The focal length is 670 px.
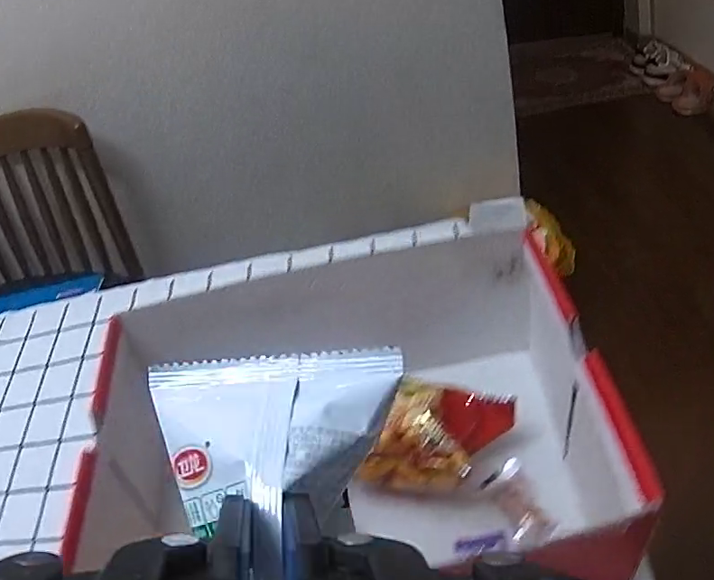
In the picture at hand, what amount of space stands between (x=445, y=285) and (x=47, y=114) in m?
0.91

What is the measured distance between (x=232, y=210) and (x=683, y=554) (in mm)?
1105

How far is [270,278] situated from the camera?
422 millimetres

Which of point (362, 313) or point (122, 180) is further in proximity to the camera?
point (122, 180)

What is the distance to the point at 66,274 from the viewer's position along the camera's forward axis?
4.152ft

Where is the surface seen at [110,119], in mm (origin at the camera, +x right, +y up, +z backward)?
(-455, 330, -1184)

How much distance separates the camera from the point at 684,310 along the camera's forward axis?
152.5cm

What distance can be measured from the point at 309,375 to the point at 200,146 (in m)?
1.18

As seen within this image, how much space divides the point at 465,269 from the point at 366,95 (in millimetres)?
891

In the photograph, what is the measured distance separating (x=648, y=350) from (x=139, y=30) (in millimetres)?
1260

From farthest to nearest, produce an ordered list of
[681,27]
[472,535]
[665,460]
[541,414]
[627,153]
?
[681,27]
[627,153]
[665,460]
[541,414]
[472,535]

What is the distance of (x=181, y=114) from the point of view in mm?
1209

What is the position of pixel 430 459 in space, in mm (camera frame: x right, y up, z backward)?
(40, -89, -349)

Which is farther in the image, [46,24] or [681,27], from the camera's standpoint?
[681,27]

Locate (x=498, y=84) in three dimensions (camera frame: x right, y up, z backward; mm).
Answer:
(285, 405, -1269)

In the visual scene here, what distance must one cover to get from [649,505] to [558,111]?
2354mm

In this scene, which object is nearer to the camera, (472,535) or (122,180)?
(472,535)

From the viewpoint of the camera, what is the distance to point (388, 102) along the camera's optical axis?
49.68 inches

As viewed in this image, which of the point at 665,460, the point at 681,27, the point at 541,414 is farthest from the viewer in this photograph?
the point at 681,27

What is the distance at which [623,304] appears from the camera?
1.58 metres

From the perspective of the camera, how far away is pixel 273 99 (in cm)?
122.2

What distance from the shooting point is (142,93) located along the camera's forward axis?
116.6 cm

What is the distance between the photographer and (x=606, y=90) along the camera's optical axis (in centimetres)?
244.0
